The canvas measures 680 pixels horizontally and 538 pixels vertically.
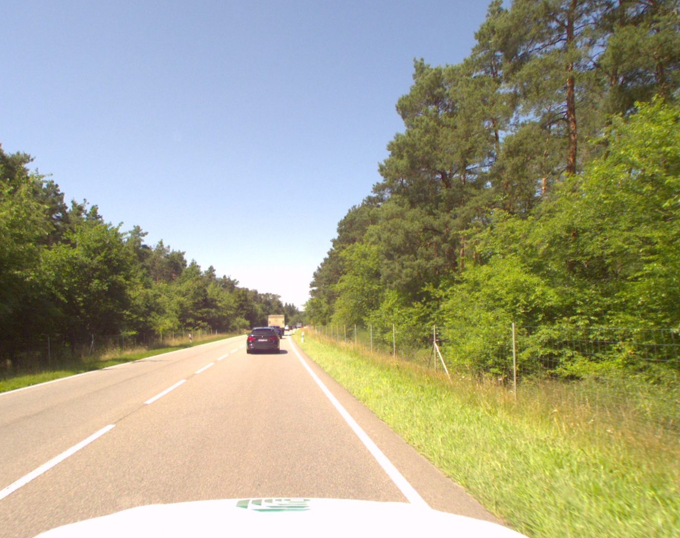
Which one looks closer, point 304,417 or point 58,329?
point 304,417

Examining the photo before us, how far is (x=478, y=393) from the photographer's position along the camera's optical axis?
9692 mm

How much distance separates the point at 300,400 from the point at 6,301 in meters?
16.5

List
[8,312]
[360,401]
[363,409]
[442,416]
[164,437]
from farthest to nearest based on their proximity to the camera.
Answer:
[8,312] > [360,401] > [363,409] > [442,416] > [164,437]

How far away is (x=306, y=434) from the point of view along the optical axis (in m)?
6.20

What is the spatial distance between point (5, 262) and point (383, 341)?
909 inches

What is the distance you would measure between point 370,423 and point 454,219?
23.0 meters

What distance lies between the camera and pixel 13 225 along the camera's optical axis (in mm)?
17808

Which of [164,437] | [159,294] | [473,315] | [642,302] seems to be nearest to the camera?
[164,437]

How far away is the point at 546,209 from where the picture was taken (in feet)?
60.2

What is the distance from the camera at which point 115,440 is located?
5597mm

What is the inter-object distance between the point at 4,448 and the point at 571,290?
16.5 meters

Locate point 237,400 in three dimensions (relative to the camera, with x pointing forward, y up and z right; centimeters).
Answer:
(899, -266, -213)

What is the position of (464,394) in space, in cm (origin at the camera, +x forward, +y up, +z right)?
(946, -250, 242)

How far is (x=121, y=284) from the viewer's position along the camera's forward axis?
32.1 metres

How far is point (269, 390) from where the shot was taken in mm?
10517

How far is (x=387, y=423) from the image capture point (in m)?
7.03

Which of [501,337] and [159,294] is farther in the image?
[159,294]

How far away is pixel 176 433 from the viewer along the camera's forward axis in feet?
20.3

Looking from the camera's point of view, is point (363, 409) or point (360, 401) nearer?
point (363, 409)

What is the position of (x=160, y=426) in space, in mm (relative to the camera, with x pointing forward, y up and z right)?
(6484, -2363, -2747)

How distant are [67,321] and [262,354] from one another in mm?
13788

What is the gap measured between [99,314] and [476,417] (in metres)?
33.0
